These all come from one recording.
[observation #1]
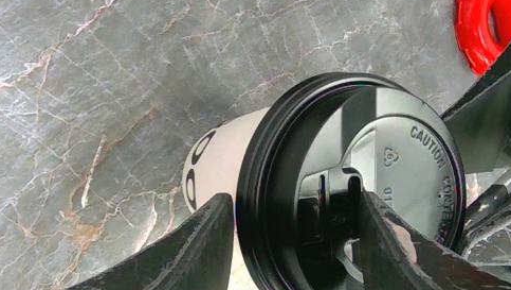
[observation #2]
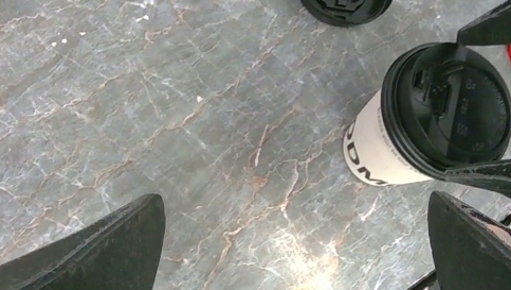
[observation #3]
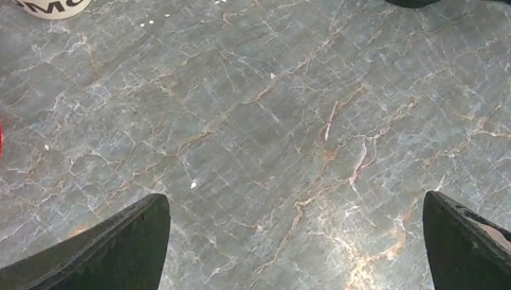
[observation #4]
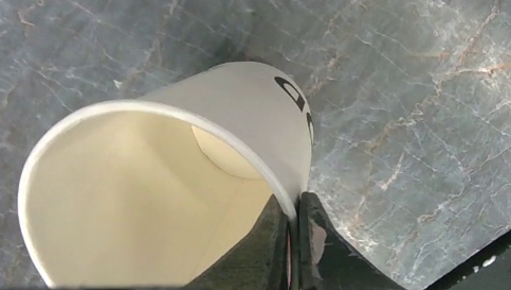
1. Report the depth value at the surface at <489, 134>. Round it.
around 24 centimeters
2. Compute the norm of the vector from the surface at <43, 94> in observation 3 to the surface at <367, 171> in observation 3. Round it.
around 25 centimeters
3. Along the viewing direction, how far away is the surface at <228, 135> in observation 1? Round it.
around 19 centimeters
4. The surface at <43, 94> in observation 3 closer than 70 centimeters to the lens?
yes
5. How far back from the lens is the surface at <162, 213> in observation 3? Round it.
around 14 centimeters
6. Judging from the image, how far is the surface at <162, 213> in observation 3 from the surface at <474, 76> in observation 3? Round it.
around 34 centimeters
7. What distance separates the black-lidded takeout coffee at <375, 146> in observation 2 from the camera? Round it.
around 30 centimeters
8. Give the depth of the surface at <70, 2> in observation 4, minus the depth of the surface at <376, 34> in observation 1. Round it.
-4 centimeters
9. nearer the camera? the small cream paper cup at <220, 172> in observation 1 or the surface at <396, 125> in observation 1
the surface at <396, 125> in observation 1
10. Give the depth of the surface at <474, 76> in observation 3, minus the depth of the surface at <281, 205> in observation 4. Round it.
27 centimeters
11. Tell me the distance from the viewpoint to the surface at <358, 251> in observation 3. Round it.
around 35 centimeters
